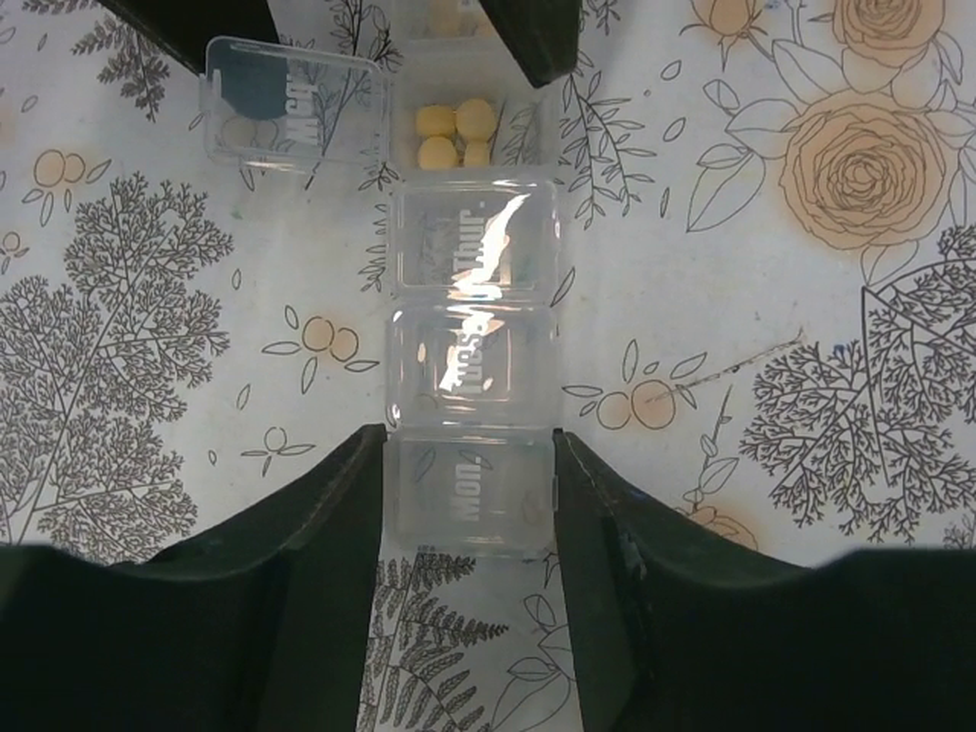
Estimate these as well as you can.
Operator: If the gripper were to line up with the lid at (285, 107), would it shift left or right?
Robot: Left.
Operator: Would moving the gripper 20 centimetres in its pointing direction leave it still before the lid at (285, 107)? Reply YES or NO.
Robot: NO.
